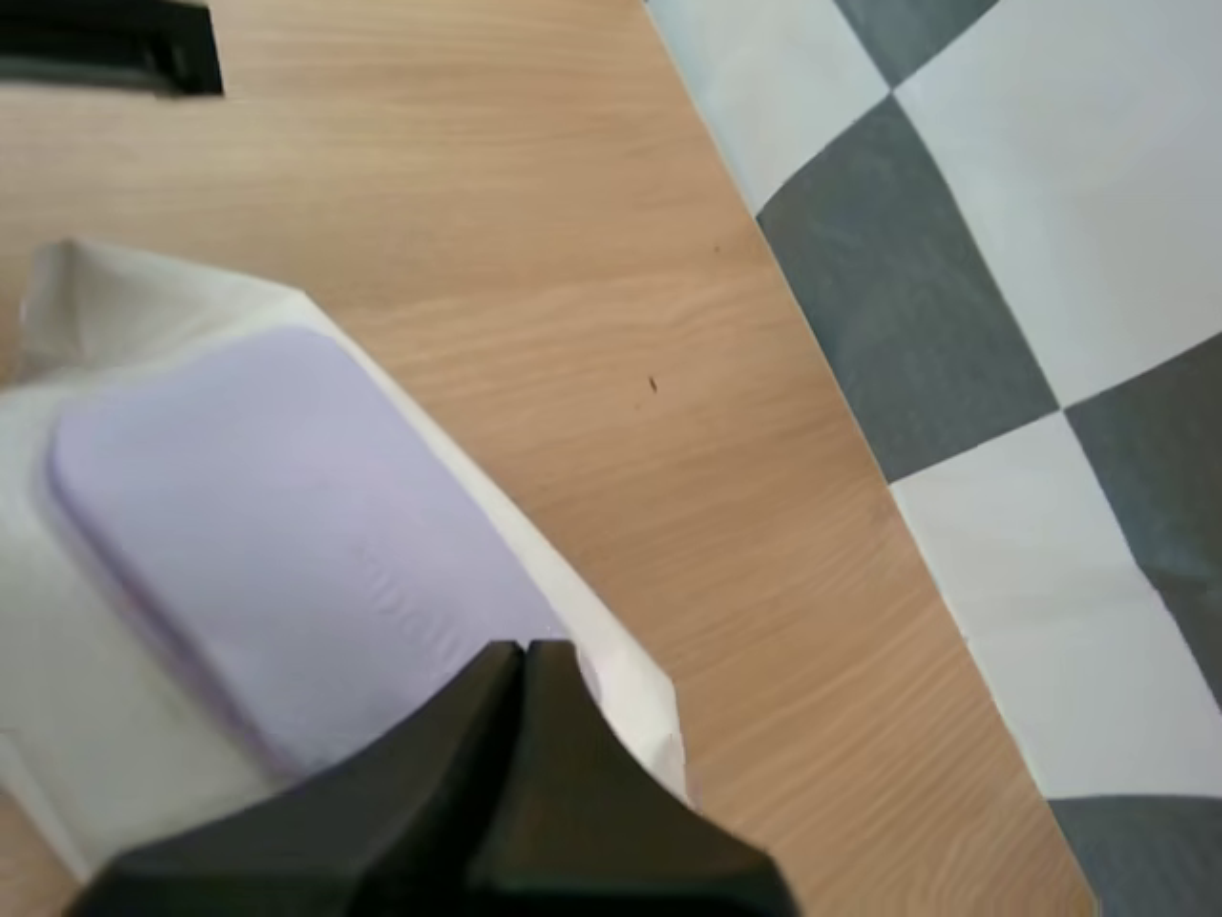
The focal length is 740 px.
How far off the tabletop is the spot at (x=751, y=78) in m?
0.033
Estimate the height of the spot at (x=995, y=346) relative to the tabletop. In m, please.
0.075
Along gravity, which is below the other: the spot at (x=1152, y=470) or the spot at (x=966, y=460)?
spot at (x=966, y=460)
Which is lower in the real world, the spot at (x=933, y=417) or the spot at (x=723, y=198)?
spot at (x=723, y=198)
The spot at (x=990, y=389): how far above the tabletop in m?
0.065
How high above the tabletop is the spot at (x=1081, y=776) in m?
0.023
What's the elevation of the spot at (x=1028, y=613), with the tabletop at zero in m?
0.035
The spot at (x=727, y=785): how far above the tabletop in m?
0.000
